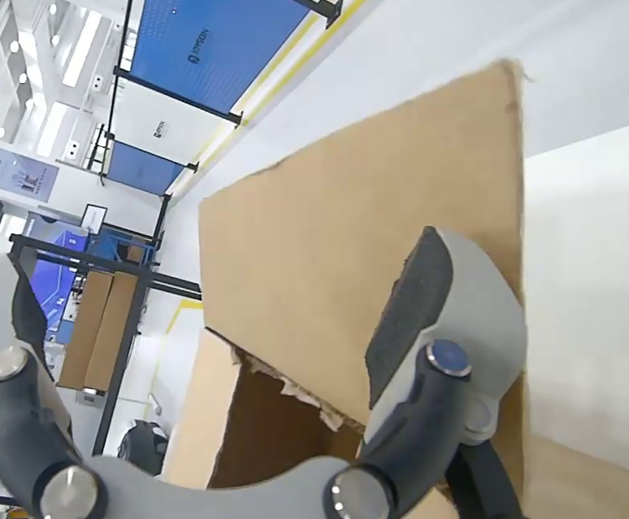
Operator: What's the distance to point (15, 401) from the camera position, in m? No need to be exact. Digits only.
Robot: 0.07
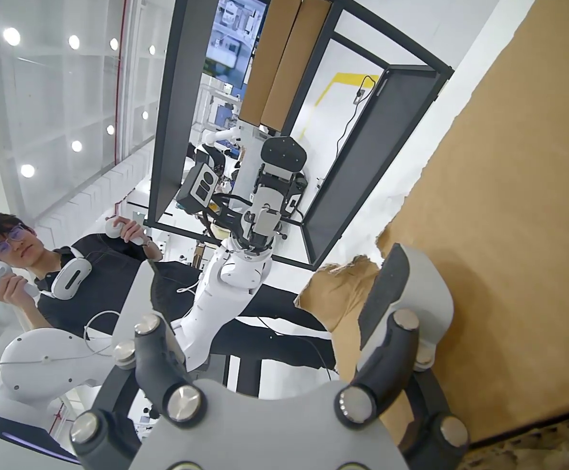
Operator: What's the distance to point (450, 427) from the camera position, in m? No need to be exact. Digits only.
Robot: 0.06
